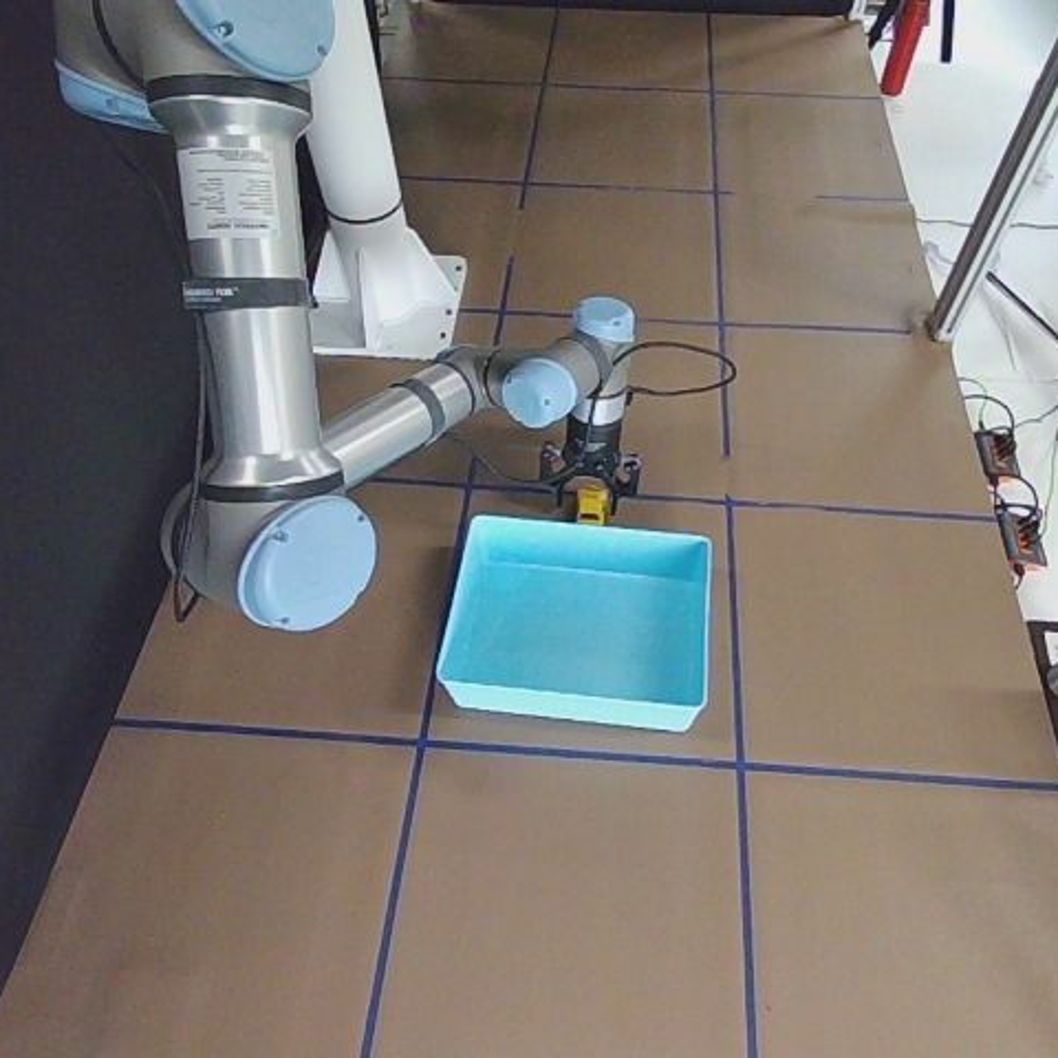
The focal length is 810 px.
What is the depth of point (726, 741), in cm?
102.6
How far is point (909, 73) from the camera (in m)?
2.110
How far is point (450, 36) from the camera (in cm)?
207.1
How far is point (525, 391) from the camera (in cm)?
91.7
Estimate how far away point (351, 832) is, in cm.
96.1
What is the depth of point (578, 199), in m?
1.692
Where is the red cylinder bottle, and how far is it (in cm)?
(909, 34), 201.9 cm
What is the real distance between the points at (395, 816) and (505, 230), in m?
1.139
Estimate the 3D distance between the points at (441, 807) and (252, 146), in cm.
73.3
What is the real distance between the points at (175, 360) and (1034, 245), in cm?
180.0
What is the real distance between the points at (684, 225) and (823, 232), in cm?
27.8
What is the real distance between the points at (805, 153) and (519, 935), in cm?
164.0
